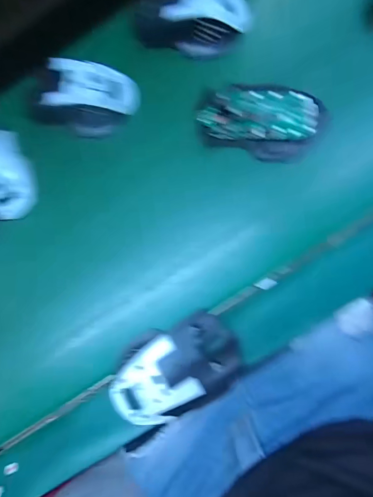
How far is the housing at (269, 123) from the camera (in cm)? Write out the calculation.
Endpoints: (199, 101), (317, 135)
True span ≈ 11.6 cm
Span in the image = √((317 − 199)² + (135 − 101)²) = 123 px
Focal length ≈ 310 px
Distance = focal length × true span / span in the image = 310 × 11.6 / 123 = 29.2 cm
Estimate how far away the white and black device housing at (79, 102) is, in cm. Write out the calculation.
Endpoints: (39, 78), (135, 113)
True span ≈ 10.5 cm
Span in the image = √((135 − 39)² + (113 − 78)²) = 102 px
Distance = focal length × true span / span in the image = 310 × 10.5 / 102 = 31.9 cm
